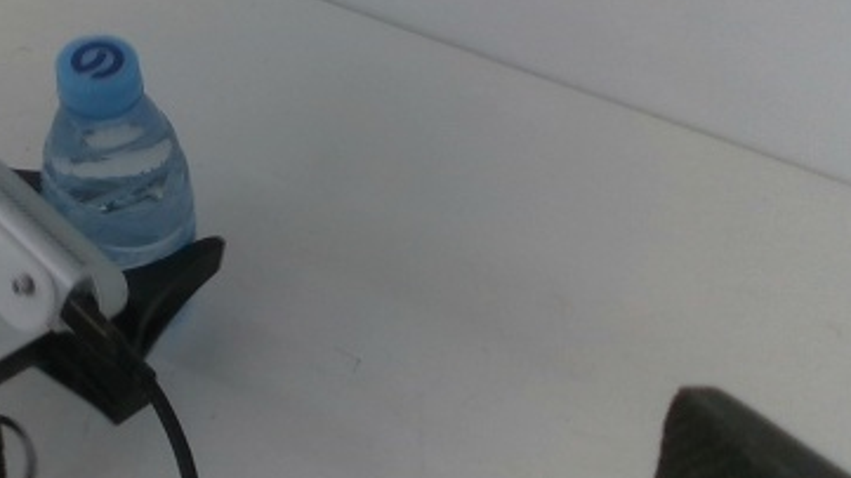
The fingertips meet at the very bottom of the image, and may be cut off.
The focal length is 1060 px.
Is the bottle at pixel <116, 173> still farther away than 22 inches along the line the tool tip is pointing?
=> no
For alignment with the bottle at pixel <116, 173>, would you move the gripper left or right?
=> left
